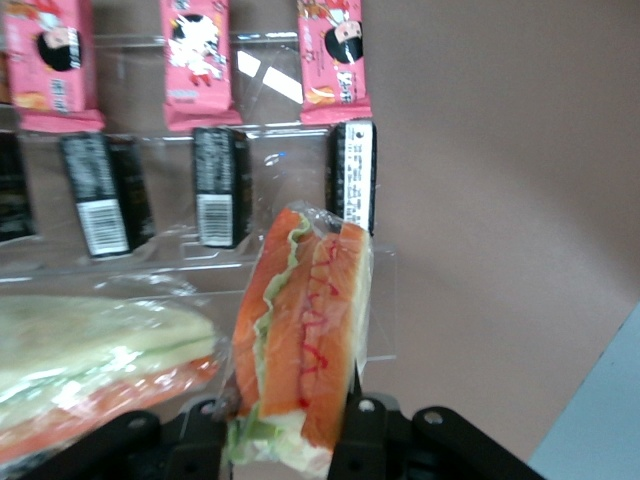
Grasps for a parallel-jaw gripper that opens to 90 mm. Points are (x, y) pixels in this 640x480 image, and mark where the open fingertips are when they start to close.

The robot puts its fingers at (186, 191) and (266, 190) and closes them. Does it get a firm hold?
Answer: Yes

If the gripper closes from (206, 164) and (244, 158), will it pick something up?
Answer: No

